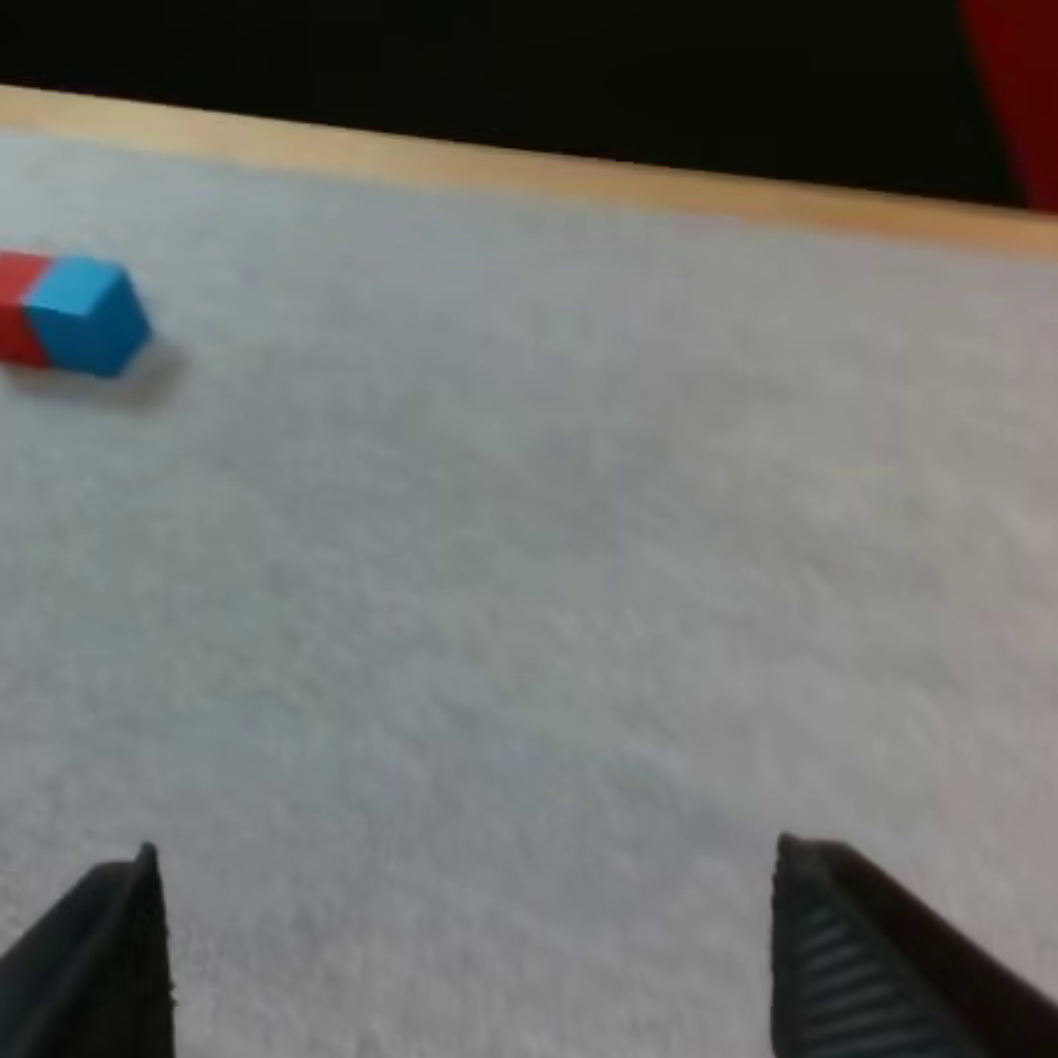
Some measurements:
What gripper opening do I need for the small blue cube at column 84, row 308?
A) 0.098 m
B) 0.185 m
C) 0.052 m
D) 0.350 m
C) 0.052 m
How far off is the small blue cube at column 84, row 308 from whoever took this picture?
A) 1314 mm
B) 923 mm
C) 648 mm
C) 648 mm
